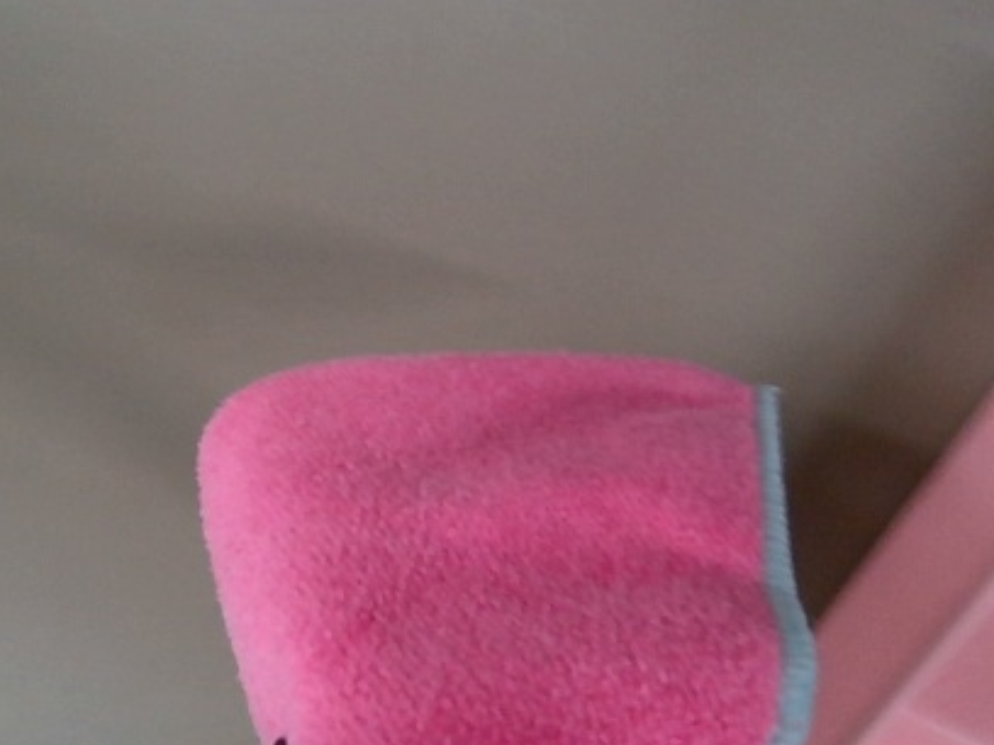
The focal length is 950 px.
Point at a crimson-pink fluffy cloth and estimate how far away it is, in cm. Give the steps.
Pixel: (503, 570)
Edge pixels: (220, 601), (790, 571)
Apparent size = √((790 - 220)² + (601 - 571)²) = 571 px
Physical size ≈ 9.6 cm
Distance from the camera = focal length × physical size / apparent size = 950 × 9.6 / 571 = 16.0 cm
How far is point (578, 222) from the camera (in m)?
0.391
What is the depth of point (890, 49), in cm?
34.5
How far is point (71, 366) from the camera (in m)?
0.468
